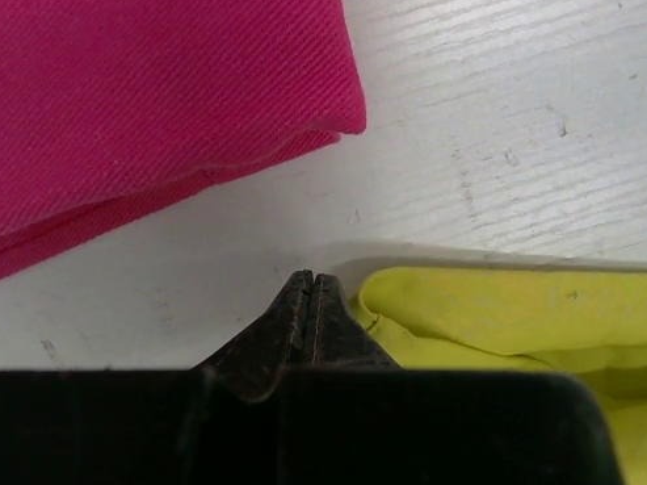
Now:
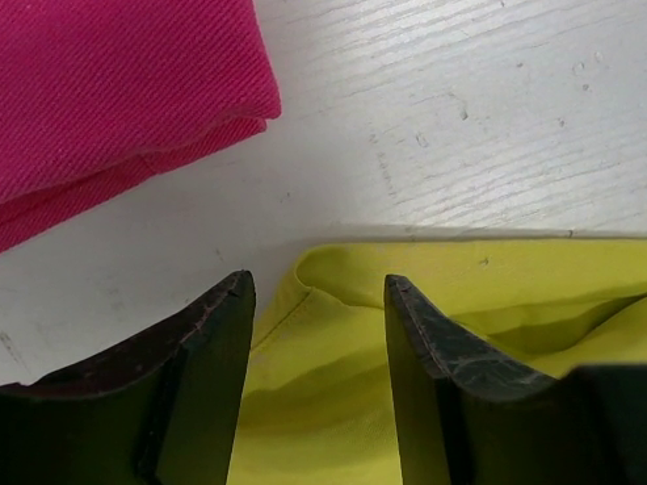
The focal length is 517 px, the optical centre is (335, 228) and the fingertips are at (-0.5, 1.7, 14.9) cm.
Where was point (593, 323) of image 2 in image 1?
out of view
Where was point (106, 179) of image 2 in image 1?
[163, 190]
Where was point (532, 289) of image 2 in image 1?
[624, 329]
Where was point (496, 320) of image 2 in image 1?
[580, 359]
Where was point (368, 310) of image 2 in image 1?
[438, 343]
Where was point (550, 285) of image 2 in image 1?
out of view
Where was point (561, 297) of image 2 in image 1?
out of view
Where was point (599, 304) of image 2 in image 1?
out of view
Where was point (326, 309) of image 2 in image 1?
[393, 340]
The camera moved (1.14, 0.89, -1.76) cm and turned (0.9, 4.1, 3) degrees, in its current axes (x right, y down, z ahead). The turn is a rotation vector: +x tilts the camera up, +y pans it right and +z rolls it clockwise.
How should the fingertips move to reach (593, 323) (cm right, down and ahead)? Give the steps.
In image 1: out of view, so can't triangulate
Estimated depth ≈ 19.6 cm
Right of the camera ≈ 9.9 cm
Down from the camera ≈ 3.7 cm
Offset = (right, down, depth) - fingertips = (9.9, 3.7, 19.6) - (-0.5, 1.7, 14.9) = (10.4, 2.0, 4.7) cm
Would the fingertips close on that exact spot? no
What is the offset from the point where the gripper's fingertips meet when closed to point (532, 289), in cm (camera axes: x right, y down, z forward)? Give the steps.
In image 1: (624, 329)
Lens distortion: small
Corrected for the turn = (624, 329) rotated by (-0.9, -4.1, -3) degrees = (583, 320)
Shift in x = 583 - 532 = 51 px
Pixels from centre = 583 - 335 = 248 px
Depth = (focal length · move right - pixels from centre · move ahead) / shift = (517 · 1.14 - 248 · (-1.76)) / 51 = (589.38 - (-436.48)) / 51 = 1025.86 / 51 = 20.1 cm
Right of the camera = (x - centre x) · depth / focal length = (532 - 335) · 20.1 / 517 = 7.7 cm
Down from the camera = (y - centre y) · depth / focal length = (289 - 228) · 20.1 / 517 = 2.4 cm
Offset = (right, down, depth) - fingertips = (7.7, 2.4, 20.1) - (-0.5, 1.7, 14.9) = (8.2, 0.7, 5.2) cm
Would the fingertips close on that exact spot? no
